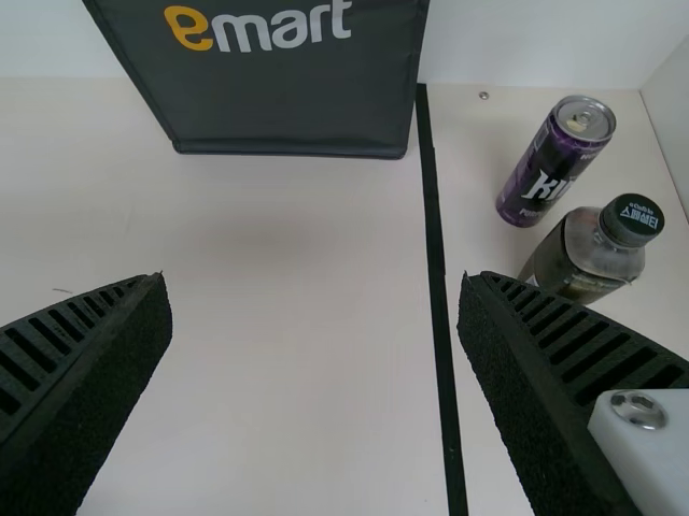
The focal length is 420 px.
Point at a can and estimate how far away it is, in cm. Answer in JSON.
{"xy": [577, 129], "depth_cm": 37.0}
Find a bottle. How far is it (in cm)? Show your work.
Position in the image: (592, 255)
Opposite edges: (563, 219), (632, 281)
Size in the image = √((632 - 563)² + (281 - 219)²) = 93 px
Actual size ≈ 7.4 cm
Distance = focal length × actual size / size in the image = 420 × 7.4 / 93 = 33.4 cm
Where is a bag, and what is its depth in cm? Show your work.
Position in the image: (235, 75)
Opposite edges: (131, 79), (416, 79)
Size in the image = 416 - 131 = 285 px
Actual size ≈ 28.0 cm
Distance = focal length × actual size / size in the image = 420 × 28.0 / 285 = 41.3 cm
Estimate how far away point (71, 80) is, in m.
0.59
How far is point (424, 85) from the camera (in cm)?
59.3
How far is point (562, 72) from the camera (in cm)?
57.6
